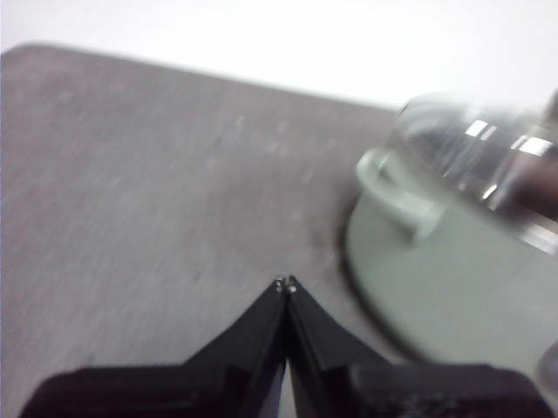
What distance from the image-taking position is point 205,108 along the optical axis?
0.61 metres

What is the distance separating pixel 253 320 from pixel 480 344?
0.21 metres

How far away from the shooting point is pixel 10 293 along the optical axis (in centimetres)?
27.1

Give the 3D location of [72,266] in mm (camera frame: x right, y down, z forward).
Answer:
(-161, 43, 302)

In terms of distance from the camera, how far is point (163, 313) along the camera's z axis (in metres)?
0.28

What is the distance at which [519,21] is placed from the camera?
731 mm

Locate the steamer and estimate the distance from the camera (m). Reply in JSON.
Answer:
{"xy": [453, 287], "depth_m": 0.251}

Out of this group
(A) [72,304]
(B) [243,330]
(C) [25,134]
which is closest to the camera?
(B) [243,330]

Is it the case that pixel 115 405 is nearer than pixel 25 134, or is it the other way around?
pixel 115 405

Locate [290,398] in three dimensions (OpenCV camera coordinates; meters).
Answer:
(0.003, 0.122, 0.256)

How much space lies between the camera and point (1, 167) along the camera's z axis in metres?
0.38

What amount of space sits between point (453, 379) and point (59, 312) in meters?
0.28

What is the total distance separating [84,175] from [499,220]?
14.58 inches

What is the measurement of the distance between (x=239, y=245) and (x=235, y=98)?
1.261ft

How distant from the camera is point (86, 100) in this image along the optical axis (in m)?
0.55

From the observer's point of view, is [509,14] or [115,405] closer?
[115,405]

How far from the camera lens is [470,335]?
0.25 metres

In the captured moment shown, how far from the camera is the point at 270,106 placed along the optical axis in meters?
0.68
